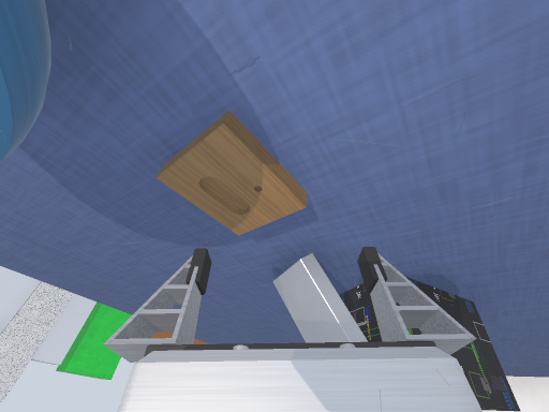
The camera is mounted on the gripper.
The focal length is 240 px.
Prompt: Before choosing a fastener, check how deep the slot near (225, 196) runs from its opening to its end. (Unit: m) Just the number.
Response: 0.004

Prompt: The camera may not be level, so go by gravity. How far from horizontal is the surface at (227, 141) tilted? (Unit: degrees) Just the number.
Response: 0

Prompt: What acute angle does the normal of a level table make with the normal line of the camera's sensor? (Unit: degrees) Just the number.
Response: 49

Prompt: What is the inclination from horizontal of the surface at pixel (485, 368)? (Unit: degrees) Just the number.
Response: 90

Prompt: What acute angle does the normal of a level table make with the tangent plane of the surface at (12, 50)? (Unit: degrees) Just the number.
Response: 4

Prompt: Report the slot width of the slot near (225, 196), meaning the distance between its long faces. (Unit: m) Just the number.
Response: 0.014

